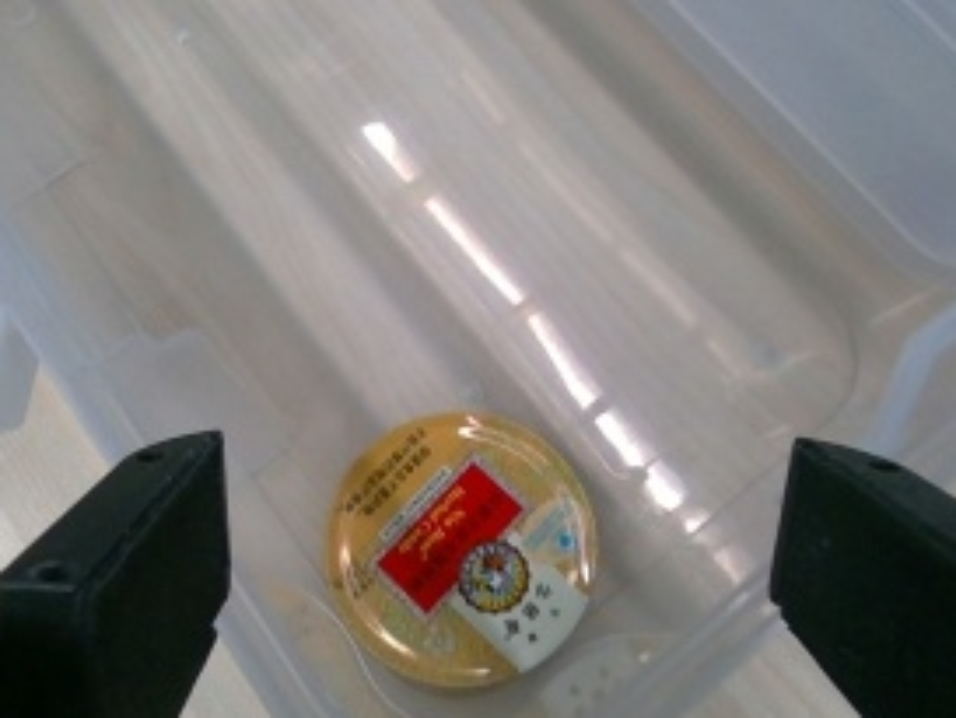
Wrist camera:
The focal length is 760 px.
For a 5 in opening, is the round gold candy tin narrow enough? Yes.
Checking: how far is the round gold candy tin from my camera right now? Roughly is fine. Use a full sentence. The round gold candy tin has a depth from the camera of 8 in.
